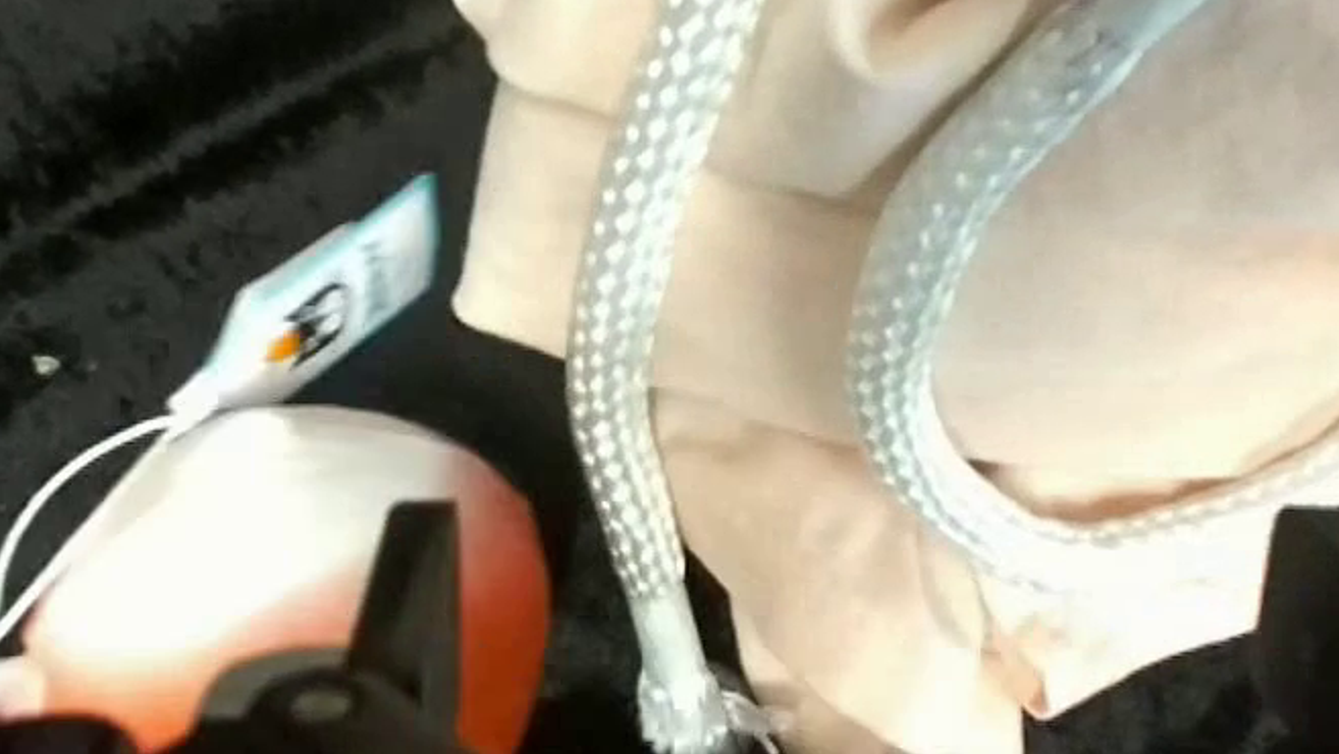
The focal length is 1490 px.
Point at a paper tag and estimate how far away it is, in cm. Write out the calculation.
Location: (345, 284)
Opposite edges: (171, 405), (437, 228)
Apparent size = √((437 - 171)² + (405 - 228)²) = 320 px
Real size ≈ 6.0 cm
Depth = focal length · real size / apparent size = 1490 · 6.0 / 320 = 27.9 cm
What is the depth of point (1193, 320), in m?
0.231
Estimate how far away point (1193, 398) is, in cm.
24.3
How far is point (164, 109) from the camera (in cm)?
26.4
